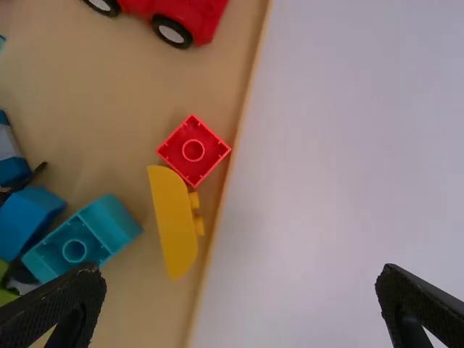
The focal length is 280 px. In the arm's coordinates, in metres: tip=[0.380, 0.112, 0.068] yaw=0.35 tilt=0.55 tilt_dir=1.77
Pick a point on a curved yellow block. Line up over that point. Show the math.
Curved yellow block: pixel (179, 228)
Where the gripper would land: (226, 239)
Error right in the image ≈ -0.027 m
Error up in the image ≈ 0.011 m
Image right, in the arm's axes = (cos(yaw), sin(yaw)) = (cos(0.35), sin(0.35)) = (0.939, 0.343)
Image up, in the arm's axes = (-sin(yaw), cos(yaw)) = (-0.343, 0.939)
Move = error right × image right + error up × image up = -0.027 × (0.939, 0.343) + 0.011 × (-0.343, 0.939) = (-0.029, 0.001) m
Goal = tip + move = (0.380, 0.112) + (-0.029, 0.001) = (0.351, 0.113) m
Length of the move = √((-0.029)² + 0.001²) = 0.029 m
Lined up before the move (within 0.02 m)? 0.029 ≥ 0.02, so no
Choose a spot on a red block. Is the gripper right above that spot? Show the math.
Red block: pixel (192, 150)
Where the gripper would land: (226, 239)
Error right in the image ≈ -0.021 m
Error up in the image ≈ 0.057 m
Image right, in the arm's axes = (cos(yaw), sin(yaw)) = (cos(0.35), sin(0.35)) = (0.939, 0.343)
Image up, in the arm's axes = (-sin(yaw), cos(yaw)) = (-0.343, 0.939)
Move = error right × image right + error up × image up = -0.021 × (0.939, 0.343) + 0.057 × (-0.343, 0.939) = (-0.039, 0.046) m
Goal = tip + move = (0.380, 0.112) + (-0.039, 0.046) = (0.341, 0.158) m
Length of the move = √((-0.039)² + 0.046²) = 0.060 m
Lined up (within 0.02 m)? 0.060 ≥ 0.02, so no
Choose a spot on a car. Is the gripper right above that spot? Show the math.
Car: pixel (183, 23)
Where the gripper would land: (226, 239)
Error right in the image ≈ -0.027 m
Error up in the image ≈ 0.130 m
Image right, in the arm's axes = (cos(yaw), sin(yaw)) = (cos(0.35), sin(0.35)) = (0.939, 0.343)
Image up, in the arm's axes = (-sin(yaw), cos(yaw)) = (-0.343, 0.939)
Move = error right × image right + error up × image up = -0.027 × (0.939, 0.343) + 0.130 × (-0.343, 0.939) = (-0.070, 0.113) m
Goal = tip + move = (0.380, 0.112) + (-0.070, 0.113) = (0.310, 0.225) m
Length of the move = √((-0.070)² + 0.113²) = 0.133 m
Lined up (within 0.02 m)? 0.133 ≥ 0.02, so no
